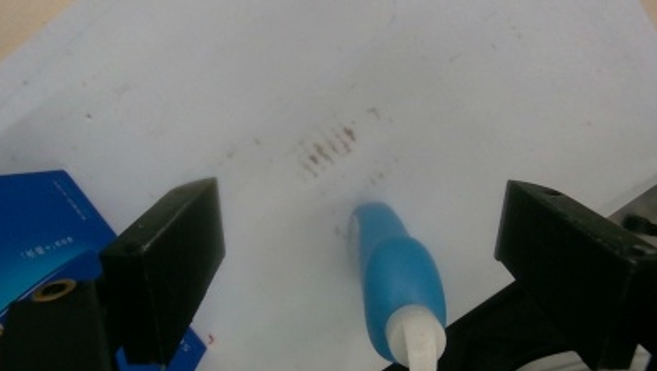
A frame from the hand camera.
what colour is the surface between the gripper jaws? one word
White
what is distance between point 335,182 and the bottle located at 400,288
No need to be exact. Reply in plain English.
Around 174 millimeters.
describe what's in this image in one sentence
A blue bottle-like object with a white tip sits on a marked white surface between two black gripper jaws, with a flat blue item with white print at the left edge.
